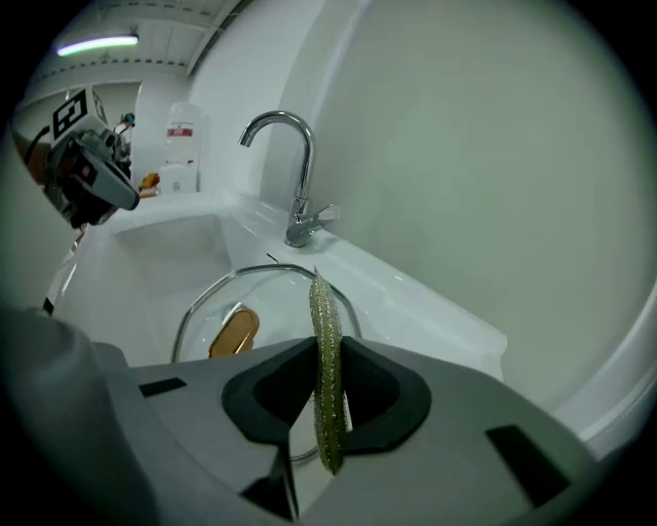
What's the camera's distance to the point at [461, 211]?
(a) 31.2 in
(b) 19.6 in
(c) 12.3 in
c
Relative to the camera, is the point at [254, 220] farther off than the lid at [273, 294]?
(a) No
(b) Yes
b
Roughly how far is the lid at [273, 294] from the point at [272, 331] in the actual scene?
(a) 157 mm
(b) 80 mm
b
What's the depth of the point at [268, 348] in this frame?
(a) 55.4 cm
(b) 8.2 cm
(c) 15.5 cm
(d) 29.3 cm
b
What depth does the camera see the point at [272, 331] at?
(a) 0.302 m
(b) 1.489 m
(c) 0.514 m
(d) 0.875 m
a
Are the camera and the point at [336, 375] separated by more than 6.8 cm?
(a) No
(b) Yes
b
